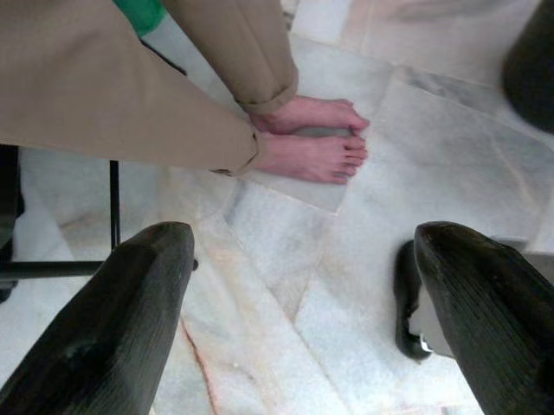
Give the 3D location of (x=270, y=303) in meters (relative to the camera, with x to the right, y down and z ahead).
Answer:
(-0.019, 0.179, 0.637)

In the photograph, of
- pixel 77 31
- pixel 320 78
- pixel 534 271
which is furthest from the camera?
pixel 320 78

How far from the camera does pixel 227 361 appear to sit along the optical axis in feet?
2.082

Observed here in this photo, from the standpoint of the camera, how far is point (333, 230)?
63.8 cm

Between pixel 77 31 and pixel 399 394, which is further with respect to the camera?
pixel 399 394

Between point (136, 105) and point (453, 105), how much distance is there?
0.568 m

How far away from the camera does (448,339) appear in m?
0.086

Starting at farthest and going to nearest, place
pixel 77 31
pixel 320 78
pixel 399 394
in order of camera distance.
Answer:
pixel 320 78, pixel 399 394, pixel 77 31

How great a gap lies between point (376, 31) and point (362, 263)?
0.451 m

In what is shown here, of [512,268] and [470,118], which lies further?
[470,118]

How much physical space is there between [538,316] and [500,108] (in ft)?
2.271

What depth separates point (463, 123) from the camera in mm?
632

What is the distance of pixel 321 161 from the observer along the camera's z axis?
2.056 feet

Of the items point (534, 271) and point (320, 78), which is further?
point (320, 78)

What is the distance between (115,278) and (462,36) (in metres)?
0.774

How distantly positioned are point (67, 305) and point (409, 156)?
644 millimetres

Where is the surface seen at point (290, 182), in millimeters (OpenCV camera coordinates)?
(18, -42, 668)

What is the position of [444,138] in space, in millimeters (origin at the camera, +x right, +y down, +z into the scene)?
(294, -119, 633)

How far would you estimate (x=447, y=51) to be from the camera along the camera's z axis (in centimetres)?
66.0

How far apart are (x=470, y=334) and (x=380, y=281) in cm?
56.0

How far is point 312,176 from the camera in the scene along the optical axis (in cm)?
64.2

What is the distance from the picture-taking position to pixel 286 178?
67.0 cm

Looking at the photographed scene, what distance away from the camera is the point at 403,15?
686 mm
